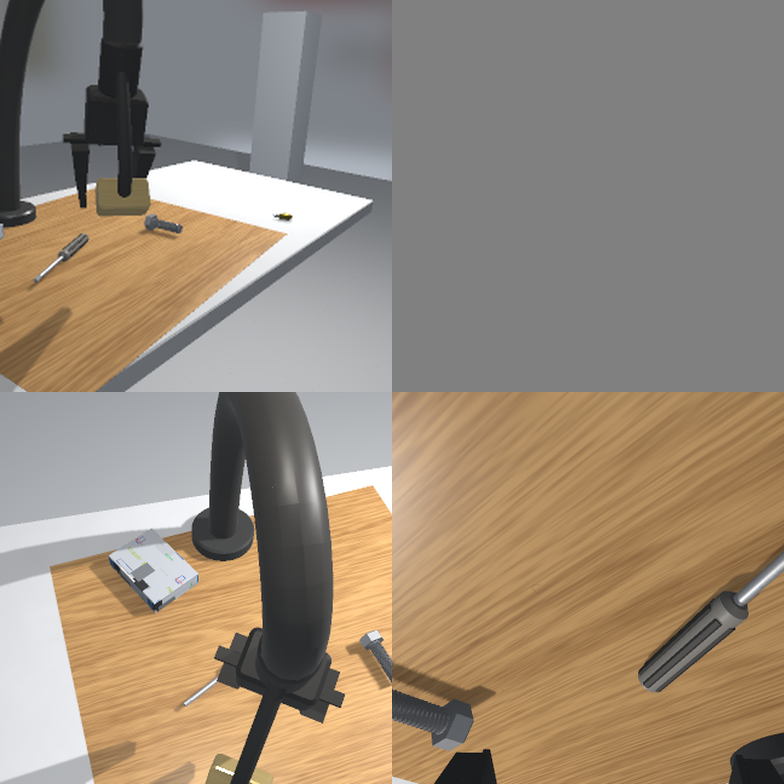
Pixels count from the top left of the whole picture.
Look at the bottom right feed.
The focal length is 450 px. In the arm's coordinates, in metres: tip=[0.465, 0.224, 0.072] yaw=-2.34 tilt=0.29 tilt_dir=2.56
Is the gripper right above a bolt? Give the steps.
Bolt: at (414, 712)
Where the gripper would land: (604, 510)
Gap right in the picture ≈ -0.106 m
Gap up in the picture ≈ -0.125 m
Picture right, in the arm's axes = (cos(yaw), sin(yaw)) = (cos(-2.34), sin(-2.34)) = (-0.696, -0.718)
Picture up, in the arm's axes = (-sin(yaw), cos(yaw)) = (0.718, -0.696)
Move = gap right · picture right + gap up · picture up = -0.106 · (-0.696, -0.718) + (-0.125) · (0.718, -0.696) = (-0.016, 0.163) m
Goal = tip + move = (0.465, 0.224) + (-0.016, 0.163) = (0.449, 0.387) m
Distance to move = √((-0.016)² + 0.163²) = 0.164 m
Lined up (within 0.02 m)? 0.164 ≥ 0.02, so no
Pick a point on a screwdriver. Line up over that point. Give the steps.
Screwdriver: at (734, 605)
Where the gripper would land: (604, 510)
Gap right in the picture ≈ 0.057 m
Gap up in the picture ≈ -0.043 m
Picture right, in the arm's axes = (cos(yaw), sin(yaw)) = (cos(-2.34), sin(-2.34)) = (-0.696, -0.718)
Picture up, in the arm's axes = (-sin(yaw), cos(yaw)) = (0.718, -0.696)
Move = gap right · picture right + gap up · picture up = 0.057 · (-0.696, -0.718) + (-0.043) · (0.718, -0.696) = (-0.071, -0.011) m
Goal = tip + move = (0.465, 0.224) + (-0.071, -0.011) = (0.394, 0.213) m
Distance to move = √((-0.071)² + (-0.011)²) = 0.072 m
Lined up before moving (within 0.02 m)? 0.072 ≥ 0.02, so no
